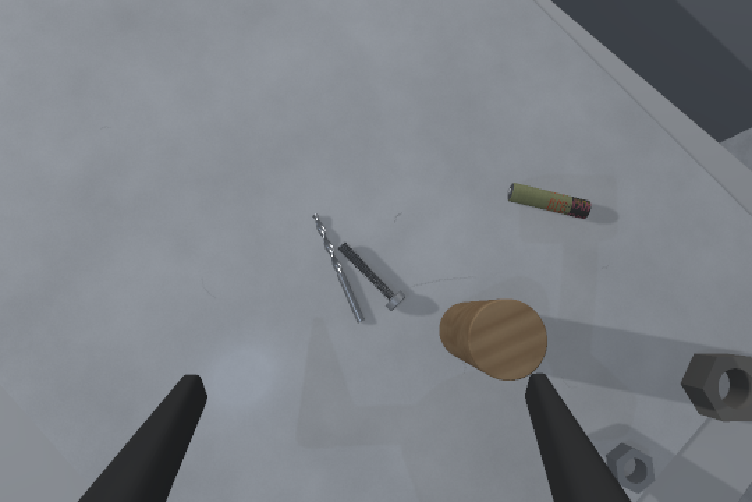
Q1. Which is closer to the hand's fingertips, the drill bit at (340, 274) or the battery at (549, 201)?
A1. drill bit

Q2. Am I, at my fingertips, closer than 0.05 m to the bolt at (372, 276)? Yes or no?
A2. no

Q3. Quick check: fingertips to the nut at (639, 472), along the approach axis, how far (m)? Just the number.
A3. 0.031

Q4. How far is the nut at (740, 392) from the end effector fingertips (m)? Just the number.
A4. 0.216

